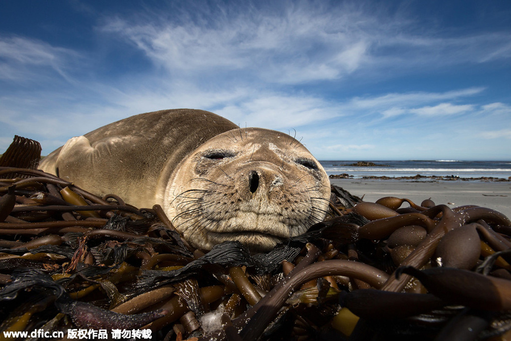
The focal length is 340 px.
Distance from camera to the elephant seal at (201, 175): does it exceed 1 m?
Nope
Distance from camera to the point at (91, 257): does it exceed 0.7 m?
Nope
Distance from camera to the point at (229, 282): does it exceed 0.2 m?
Yep
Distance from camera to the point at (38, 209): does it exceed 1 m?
Nope
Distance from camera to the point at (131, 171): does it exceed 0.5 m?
Yep
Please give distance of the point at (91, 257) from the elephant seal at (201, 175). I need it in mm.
That's roughly 252 mm.
